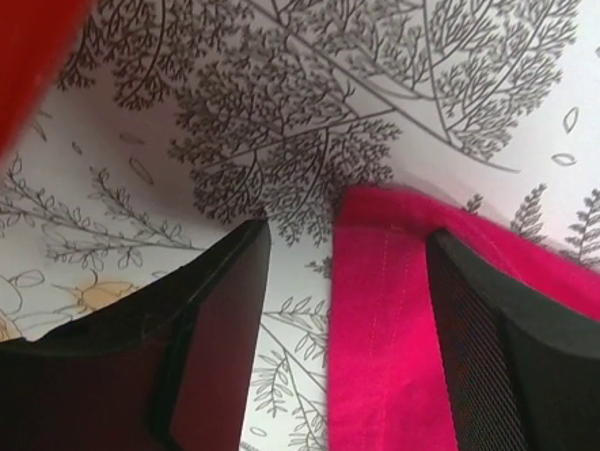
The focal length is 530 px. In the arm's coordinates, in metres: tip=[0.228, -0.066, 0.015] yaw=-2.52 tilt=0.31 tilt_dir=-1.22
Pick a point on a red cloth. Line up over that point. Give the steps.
Red cloth: at (390, 419)
Where the gripper would land: (342, 229)
Offset right in the picture: about 0.017 m
Offset up in the picture: about -0.092 m
Picture right, in the arm's axes = (cos(yaw), sin(yaw)) = (cos(-2.52), sin(-2.52)) = (-0.813, -0.582)
Picture up, in the arm's axes = (-sin(yaw), cos(yaw)) = (0.582, -0.813)
Move = offset right * picture right + offset up * picture up = 0.017 * (-0.813, -0.582) + (-0.092) * (0.582, -0.813) = (-0.067, 0.065) m
Target = tip + move = (0.228, -0.066) + (-0.067, 0.065) = (0.161, -0.001) m
Distance to move = sqrt((-0.067)^2 + 0.065^2) = 0.093 m
Lined up before the move (within 0.02 m)? 0.093 >= 0.02, so no
